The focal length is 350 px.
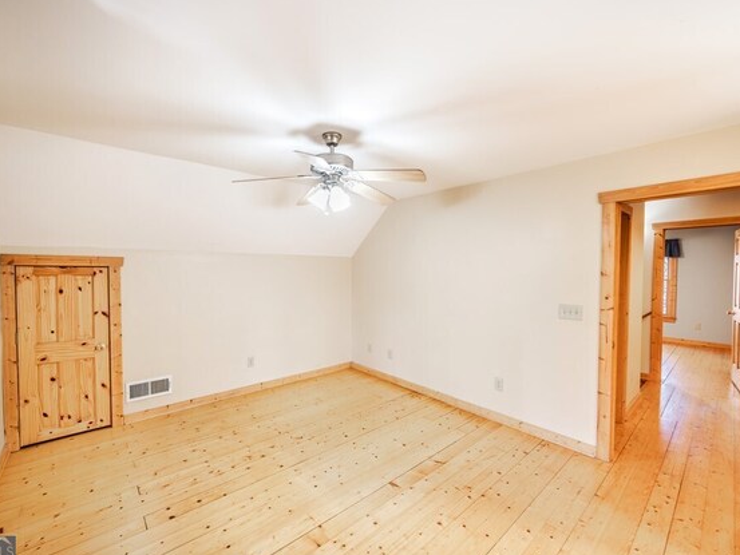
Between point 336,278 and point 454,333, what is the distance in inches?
78.7

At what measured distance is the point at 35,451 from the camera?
278cm

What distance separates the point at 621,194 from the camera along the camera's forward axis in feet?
8.84

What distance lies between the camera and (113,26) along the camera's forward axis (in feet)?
4.22

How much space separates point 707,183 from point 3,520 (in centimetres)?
491

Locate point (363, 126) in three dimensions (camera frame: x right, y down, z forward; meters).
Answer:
(-0.05, -0.97, 2.22)

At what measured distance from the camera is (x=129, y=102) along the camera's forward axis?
6.18 ft

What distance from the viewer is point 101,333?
320 cm

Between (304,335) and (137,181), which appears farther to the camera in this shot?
(304,335)

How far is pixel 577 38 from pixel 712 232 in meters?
7.69

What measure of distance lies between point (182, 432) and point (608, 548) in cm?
331

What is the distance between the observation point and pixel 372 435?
3.21m

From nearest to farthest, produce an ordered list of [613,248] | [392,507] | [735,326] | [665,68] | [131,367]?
[665,68] < [392,507] < [613,248] < [131,367] < [735,326]

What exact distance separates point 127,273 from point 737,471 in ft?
17.7

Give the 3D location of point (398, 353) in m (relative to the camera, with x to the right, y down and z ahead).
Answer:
(0.36, 1.01, 4.58)

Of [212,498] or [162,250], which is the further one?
[162,250]

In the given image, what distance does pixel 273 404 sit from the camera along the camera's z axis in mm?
3890

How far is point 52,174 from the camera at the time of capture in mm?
2530

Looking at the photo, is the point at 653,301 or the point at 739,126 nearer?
the point at 739,126

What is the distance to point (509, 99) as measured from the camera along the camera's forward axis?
6.23ft

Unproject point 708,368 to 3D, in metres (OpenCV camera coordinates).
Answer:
(5.08, 1.37, 5.38)

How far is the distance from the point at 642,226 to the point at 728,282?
4.28m

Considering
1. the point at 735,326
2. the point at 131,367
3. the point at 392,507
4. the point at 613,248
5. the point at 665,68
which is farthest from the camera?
the point at 735,326
